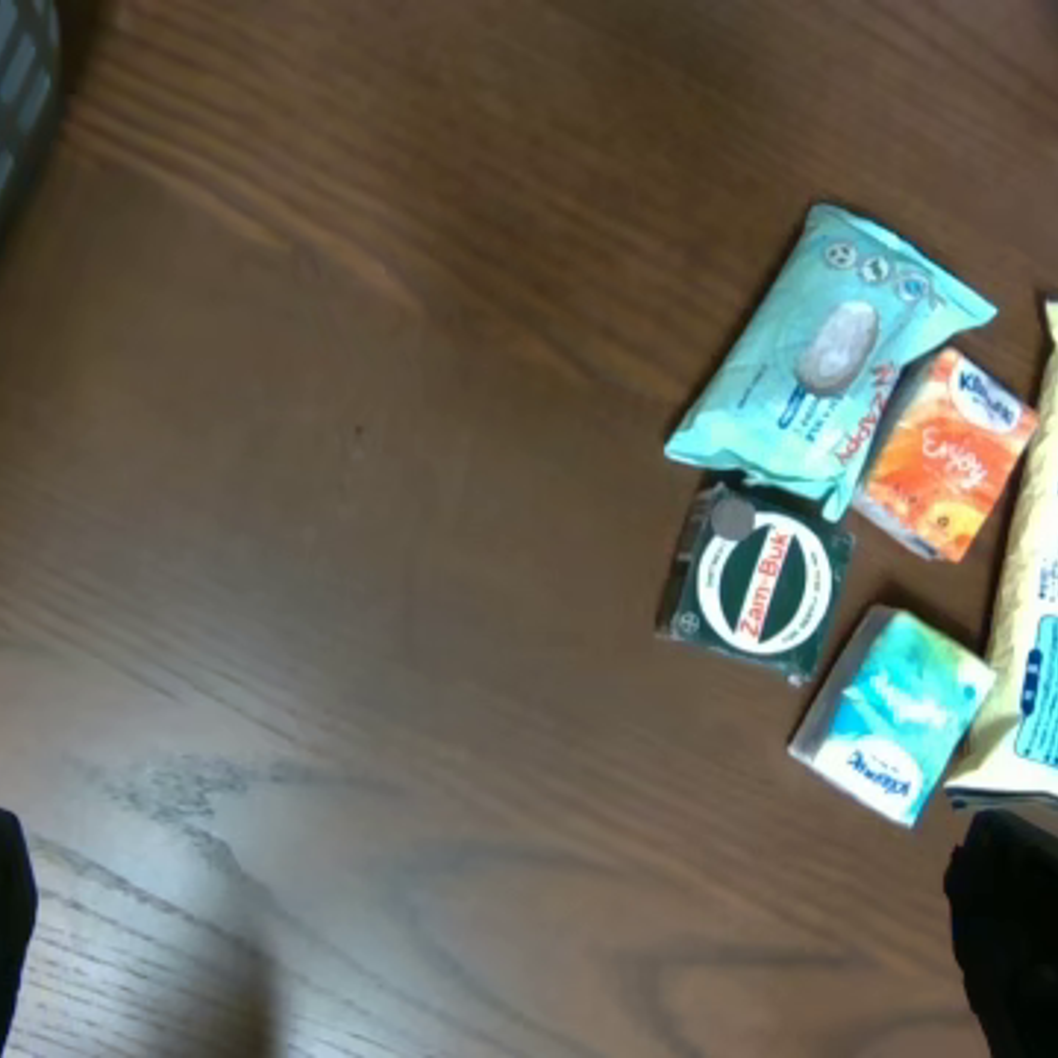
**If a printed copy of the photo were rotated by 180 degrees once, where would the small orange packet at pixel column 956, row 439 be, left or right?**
left

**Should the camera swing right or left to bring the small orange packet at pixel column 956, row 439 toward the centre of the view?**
right

